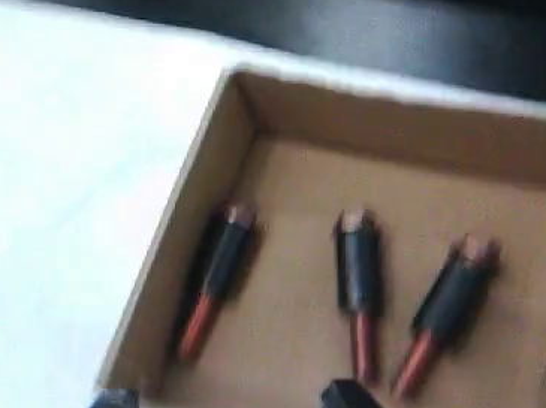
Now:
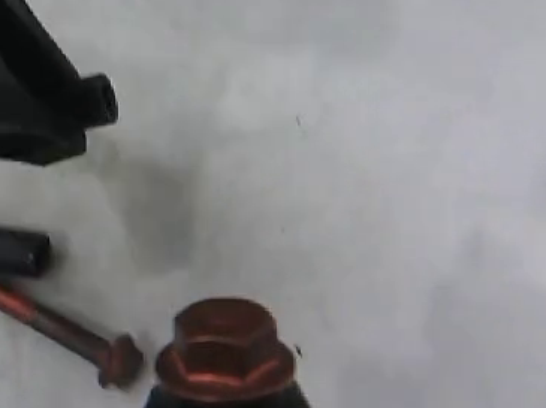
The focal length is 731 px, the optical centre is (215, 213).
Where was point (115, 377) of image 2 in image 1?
out of view
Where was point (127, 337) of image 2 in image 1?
out of view
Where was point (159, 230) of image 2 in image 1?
out of view
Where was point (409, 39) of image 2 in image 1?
out of view
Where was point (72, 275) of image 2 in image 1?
out of view
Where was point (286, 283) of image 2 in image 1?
out of view
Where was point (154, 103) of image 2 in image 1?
out of view
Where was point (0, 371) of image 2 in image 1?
out of view
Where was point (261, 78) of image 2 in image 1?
out of view
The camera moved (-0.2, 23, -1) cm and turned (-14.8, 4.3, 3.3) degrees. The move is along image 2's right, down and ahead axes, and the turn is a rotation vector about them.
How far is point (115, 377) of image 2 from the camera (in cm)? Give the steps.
Same point in image 1: out of view, so can't triangulate
Depth by eye: about 26.6 cm
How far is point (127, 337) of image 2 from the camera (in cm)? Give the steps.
Same point in image 1: out of view, so can't triangulate
Depth by eye: about 27.1 cm
